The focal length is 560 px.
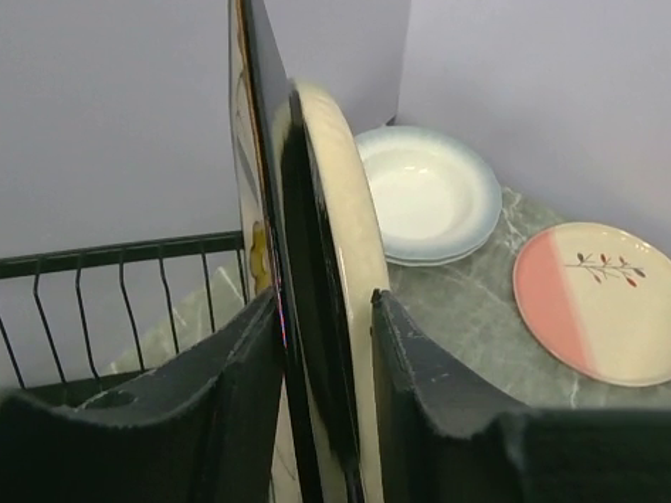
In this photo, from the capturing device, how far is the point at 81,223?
45.1 cm

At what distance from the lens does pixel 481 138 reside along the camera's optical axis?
741 mm

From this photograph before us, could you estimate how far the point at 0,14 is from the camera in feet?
1.045

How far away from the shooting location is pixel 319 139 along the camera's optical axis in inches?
6.55

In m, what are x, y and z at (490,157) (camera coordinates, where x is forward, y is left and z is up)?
(0.753, -0.213, 0.129)

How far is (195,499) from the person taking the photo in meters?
0.064

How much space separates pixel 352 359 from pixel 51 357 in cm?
44.7

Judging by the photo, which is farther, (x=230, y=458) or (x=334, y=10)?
(x=334, y=10)

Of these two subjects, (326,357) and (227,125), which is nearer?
(326,357)

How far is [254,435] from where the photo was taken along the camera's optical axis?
0.098m

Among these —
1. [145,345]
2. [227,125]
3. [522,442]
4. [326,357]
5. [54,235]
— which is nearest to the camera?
[522,442]

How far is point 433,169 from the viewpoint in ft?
2.268

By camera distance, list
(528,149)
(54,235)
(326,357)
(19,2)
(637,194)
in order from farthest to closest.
(528,149)
(637,194)
(54,235)
(19,2)
(326,357)

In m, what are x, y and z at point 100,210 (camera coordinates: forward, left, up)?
(0.459, 0.193, 0.034)

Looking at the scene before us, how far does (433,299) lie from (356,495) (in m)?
0.488

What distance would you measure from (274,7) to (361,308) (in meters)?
0.428

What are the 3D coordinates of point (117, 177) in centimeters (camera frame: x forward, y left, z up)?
(45.5, 17.8, 6.0)

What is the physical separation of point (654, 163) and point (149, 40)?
53.8 cm

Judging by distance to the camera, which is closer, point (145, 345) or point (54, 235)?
point (54, 235)

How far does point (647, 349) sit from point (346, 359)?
0.549 meters

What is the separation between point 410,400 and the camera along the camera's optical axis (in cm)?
7.6

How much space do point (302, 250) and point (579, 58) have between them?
22.16 inches

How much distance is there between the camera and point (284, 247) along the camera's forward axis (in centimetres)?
13.1
